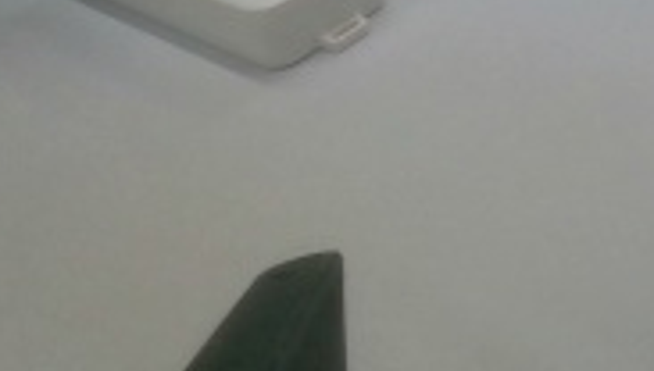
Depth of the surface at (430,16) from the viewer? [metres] 0.336 metres.
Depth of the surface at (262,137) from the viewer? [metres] 0.296 metres.
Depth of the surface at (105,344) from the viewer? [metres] 0.242 metres.
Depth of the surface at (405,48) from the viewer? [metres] 0.321 metres.
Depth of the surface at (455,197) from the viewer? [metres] 0.253 metres.
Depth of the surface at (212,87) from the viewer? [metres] 0.328 metres.
